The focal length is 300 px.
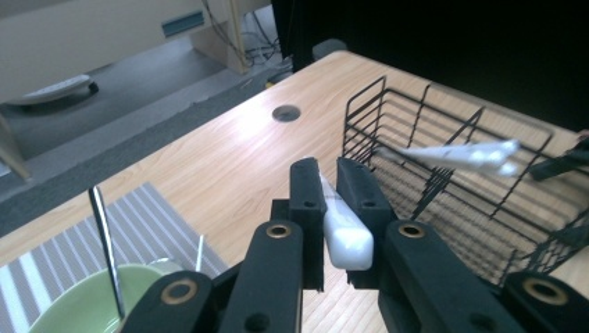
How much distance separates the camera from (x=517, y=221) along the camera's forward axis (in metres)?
0.355

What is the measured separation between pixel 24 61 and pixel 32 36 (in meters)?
0.099

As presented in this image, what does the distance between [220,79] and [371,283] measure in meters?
1.853

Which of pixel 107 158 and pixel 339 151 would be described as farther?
pixel 107 158

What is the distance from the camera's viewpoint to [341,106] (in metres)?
0.533

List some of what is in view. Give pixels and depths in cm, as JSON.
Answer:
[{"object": "metal utensil", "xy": [104, 235], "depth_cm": 26.1}, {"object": "pale green bowl", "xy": [68, 305], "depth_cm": 25.1}]

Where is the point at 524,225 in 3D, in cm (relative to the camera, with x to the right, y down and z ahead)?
(27.0, 6.9, 35.1)

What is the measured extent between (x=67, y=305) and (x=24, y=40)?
4.195ft

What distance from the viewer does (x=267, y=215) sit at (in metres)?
0.378

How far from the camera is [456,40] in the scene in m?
1.093

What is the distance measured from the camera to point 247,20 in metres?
1.931

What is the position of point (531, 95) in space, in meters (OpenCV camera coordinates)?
(0.794, -0.241, 1.004)

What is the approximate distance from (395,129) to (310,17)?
1225 mm

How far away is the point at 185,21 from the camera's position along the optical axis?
143.5 centimetres

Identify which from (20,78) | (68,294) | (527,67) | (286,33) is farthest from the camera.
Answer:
(286,33)

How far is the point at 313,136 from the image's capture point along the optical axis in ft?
1.573

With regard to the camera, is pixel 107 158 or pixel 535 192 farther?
pixel 107 158

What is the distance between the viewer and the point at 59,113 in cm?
161.9
